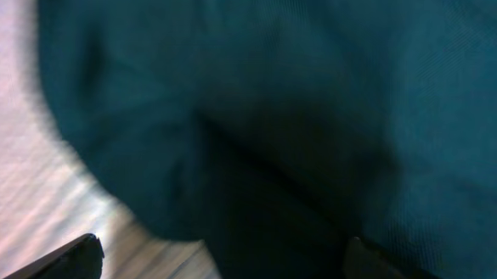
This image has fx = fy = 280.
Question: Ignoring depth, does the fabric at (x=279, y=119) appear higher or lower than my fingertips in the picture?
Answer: In the picture, the fabric at (x=279, y=119) appears higher than the fingertips.

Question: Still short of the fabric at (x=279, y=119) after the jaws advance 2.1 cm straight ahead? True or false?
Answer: True

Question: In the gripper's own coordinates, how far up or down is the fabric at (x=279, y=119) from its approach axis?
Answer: Shift 3.6 cm up.

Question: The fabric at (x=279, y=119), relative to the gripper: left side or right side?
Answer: Right for the fabric at (x=279, y=119).

